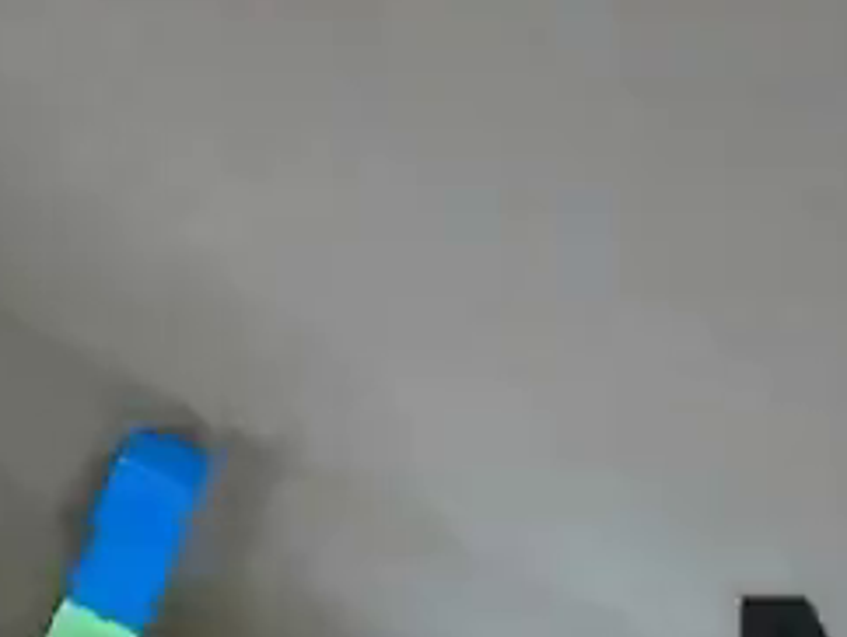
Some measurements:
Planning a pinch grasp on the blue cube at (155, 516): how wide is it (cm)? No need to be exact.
2 centimetres

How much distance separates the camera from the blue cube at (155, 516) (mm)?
305 millimetres

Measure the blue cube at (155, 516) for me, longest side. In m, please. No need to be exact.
0.04 metres

